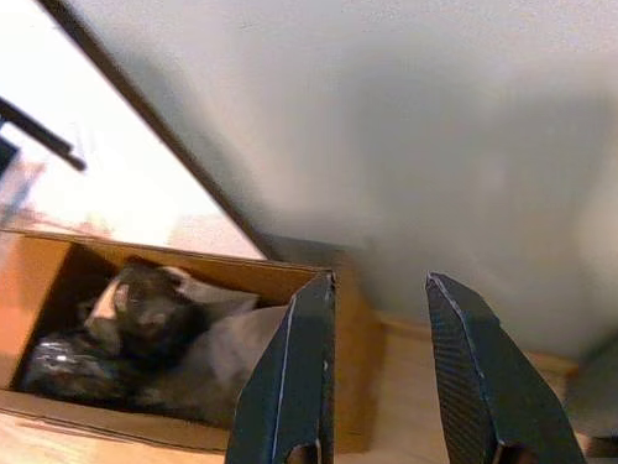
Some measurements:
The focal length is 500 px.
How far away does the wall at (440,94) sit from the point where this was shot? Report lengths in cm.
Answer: 27.5 cm
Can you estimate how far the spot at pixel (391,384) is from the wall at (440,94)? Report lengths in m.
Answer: 0.603 m
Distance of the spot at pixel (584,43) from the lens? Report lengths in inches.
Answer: 8.5 in
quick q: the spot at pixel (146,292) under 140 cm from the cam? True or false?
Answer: true
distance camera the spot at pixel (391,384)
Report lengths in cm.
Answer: 78.7 cm
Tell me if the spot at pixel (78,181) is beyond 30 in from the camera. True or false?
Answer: true
